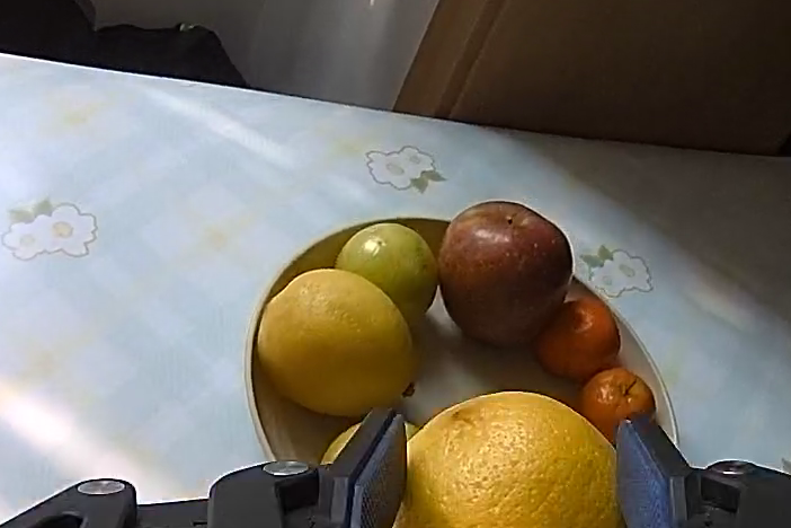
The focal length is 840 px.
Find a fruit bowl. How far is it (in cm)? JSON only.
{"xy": [456, 367], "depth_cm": 37.6}
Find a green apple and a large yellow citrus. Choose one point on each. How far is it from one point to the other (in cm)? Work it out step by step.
Green apple: pixel (388, 255), depth: about 35.2 cm
Large yellow citrus: pixel (331, 346), depth: about 30.3 cm
Difference across the image: about 3.5 cm
Depth difference = 35.2 - 30.3 = 4.9 cm
Distance = sqrt(difference across the image^2 + depth difference^2) = sqrt(3.5^2 + 4.9^2) = 6.0 cm
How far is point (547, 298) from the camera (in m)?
0.370
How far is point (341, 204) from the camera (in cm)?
42.7
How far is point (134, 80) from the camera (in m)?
0.432
